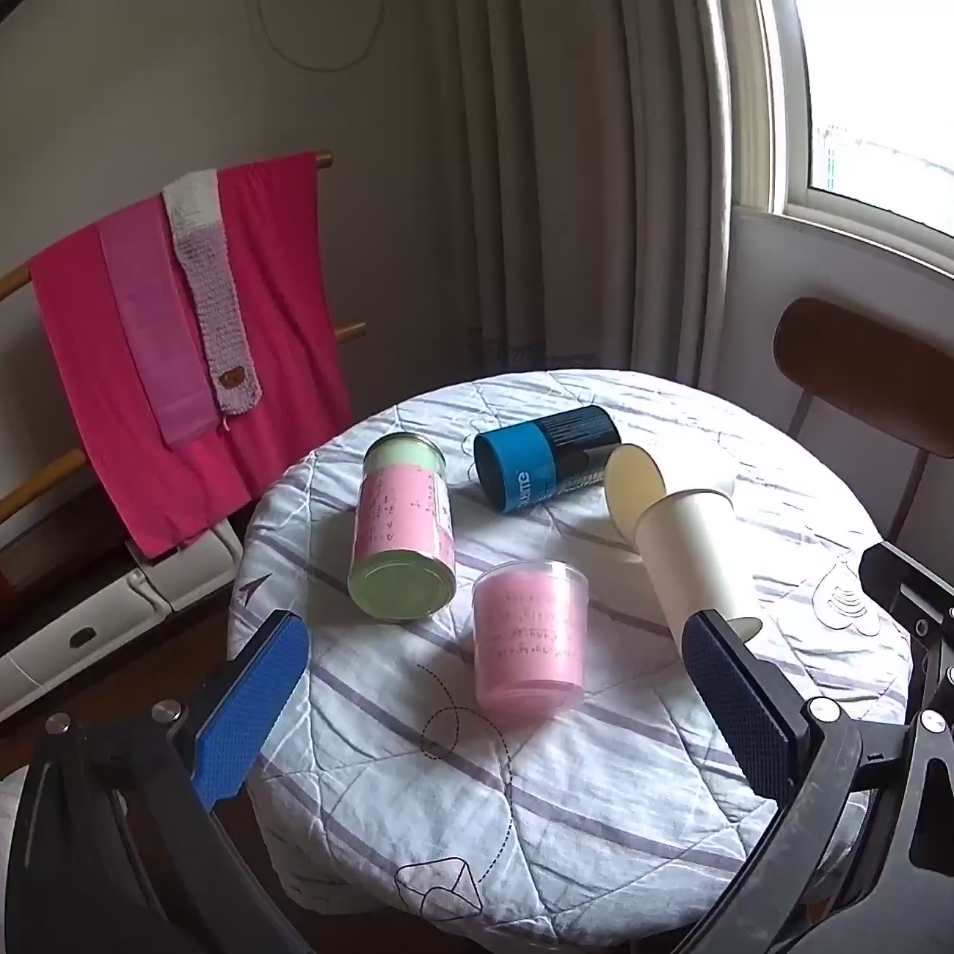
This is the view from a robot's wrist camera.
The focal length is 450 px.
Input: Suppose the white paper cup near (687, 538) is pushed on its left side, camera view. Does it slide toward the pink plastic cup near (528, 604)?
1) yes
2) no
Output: 2) no
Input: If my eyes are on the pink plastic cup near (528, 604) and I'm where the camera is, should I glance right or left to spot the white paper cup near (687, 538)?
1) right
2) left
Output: 1) right
